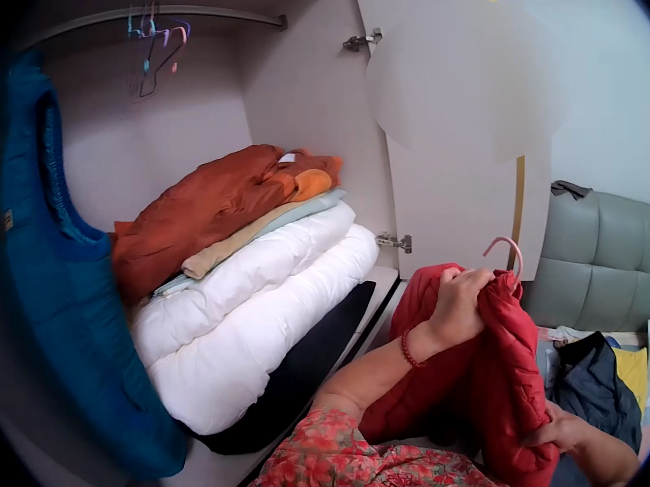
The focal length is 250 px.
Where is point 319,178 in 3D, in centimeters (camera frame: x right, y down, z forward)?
(-1.5, -16.7, 63.1)

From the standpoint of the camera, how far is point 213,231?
42.8cm

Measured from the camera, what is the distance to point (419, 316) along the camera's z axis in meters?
0.417

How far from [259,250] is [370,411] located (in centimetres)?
44.4

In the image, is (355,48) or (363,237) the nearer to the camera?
(355,48)

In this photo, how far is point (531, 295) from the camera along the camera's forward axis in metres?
0.761

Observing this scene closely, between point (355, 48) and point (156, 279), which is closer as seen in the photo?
point (156, 279)

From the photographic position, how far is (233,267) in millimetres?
445

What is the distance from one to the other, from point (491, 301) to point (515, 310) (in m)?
0.033

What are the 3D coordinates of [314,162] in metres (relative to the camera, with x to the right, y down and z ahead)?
(-0.028, -0.209, 0.622)

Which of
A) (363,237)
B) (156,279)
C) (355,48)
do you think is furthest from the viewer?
(363,237)

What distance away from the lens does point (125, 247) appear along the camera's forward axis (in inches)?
14.46

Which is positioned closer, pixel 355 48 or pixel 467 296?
pixel 467 296

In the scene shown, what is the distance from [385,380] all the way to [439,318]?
0.123 meters

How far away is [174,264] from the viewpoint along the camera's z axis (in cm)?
40.4

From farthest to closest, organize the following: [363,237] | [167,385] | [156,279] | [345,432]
1. [363,237]
2. [156,279]
3. [167,385]
4. [345,432]

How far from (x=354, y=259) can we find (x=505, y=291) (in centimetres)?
49.0

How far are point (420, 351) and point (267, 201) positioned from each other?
387mm

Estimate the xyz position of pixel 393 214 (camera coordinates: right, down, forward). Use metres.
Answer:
(0.194, -0.084, 0.695)

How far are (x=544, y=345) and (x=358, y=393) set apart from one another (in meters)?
0.922

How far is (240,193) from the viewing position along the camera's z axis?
1.528 ft

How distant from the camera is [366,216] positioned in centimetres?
75.8

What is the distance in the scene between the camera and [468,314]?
0.254 meters
